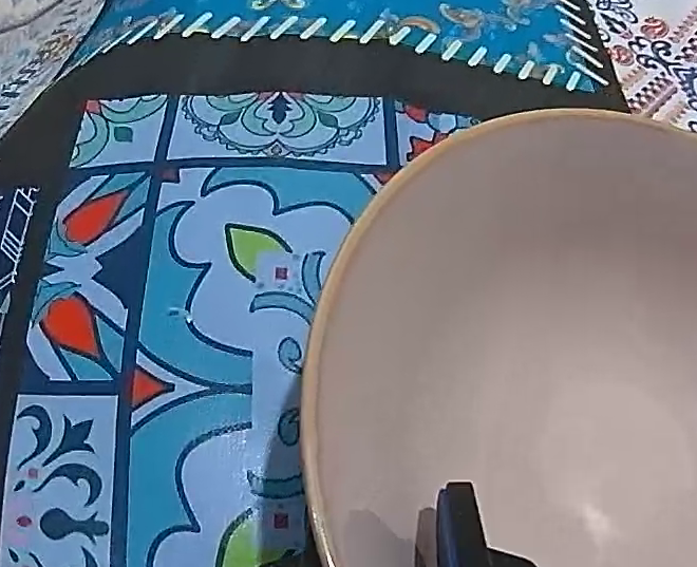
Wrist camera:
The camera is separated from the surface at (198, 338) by 15.3 cm.
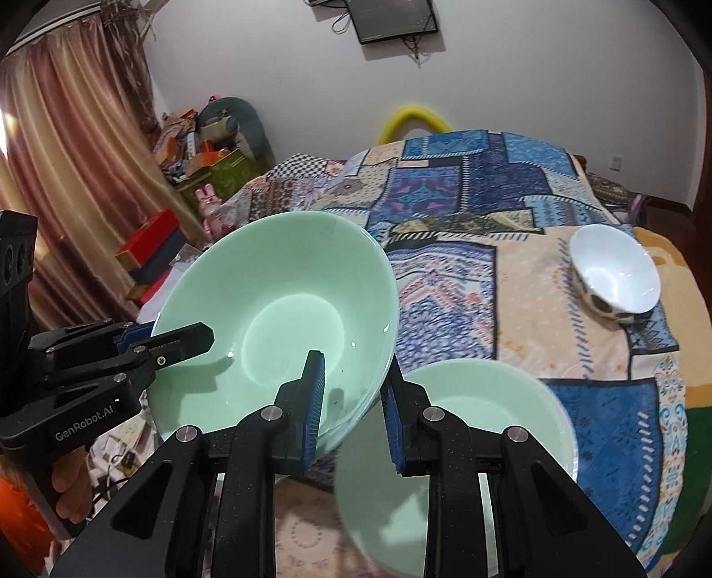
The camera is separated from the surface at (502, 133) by 63.0 cm.
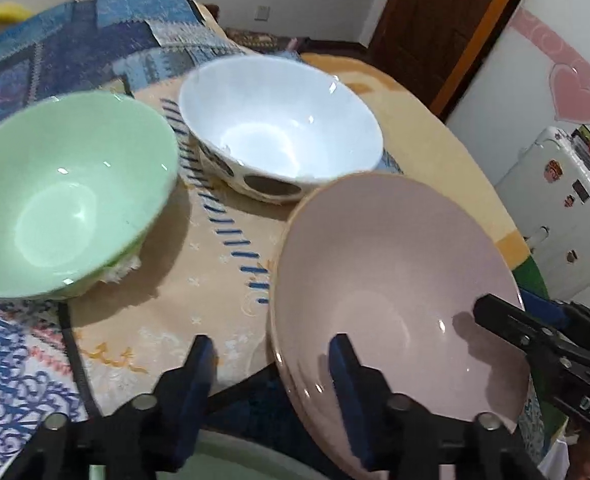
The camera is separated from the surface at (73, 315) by 12.1 cm.
